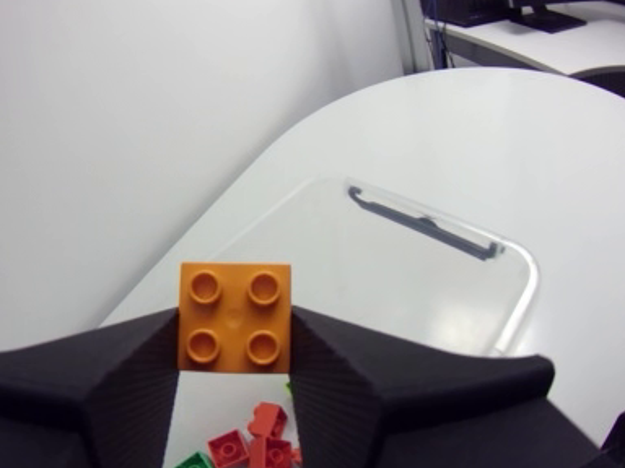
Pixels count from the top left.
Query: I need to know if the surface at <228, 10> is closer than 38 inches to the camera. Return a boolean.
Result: true
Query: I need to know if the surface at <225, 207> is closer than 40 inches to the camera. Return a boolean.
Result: true
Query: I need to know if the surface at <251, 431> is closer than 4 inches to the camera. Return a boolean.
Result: false
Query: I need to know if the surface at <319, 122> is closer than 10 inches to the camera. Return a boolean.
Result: false
